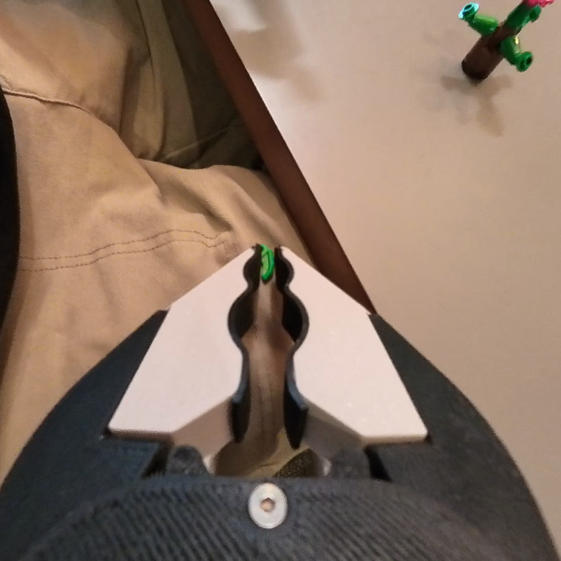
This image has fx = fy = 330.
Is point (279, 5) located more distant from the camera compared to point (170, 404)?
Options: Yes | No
Yes
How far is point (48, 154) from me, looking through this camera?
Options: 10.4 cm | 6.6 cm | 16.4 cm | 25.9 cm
16.4 cm
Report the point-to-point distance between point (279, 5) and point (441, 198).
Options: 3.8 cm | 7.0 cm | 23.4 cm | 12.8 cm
12.8 cm
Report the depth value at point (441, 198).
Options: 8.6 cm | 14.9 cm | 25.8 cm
14.9 cm
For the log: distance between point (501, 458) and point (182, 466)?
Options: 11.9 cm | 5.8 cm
5.8 cm
